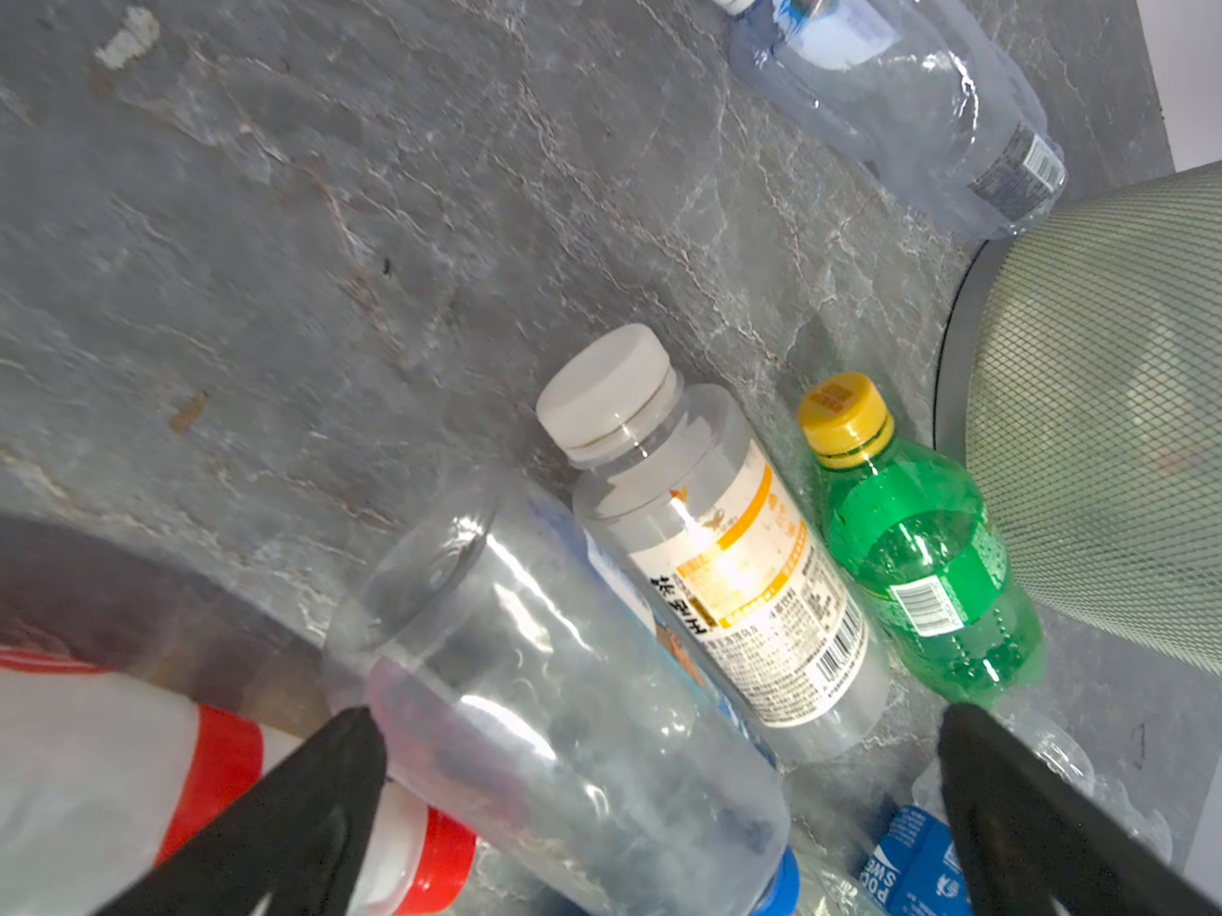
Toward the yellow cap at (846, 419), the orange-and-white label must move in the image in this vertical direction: up.
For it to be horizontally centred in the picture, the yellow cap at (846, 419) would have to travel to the left.
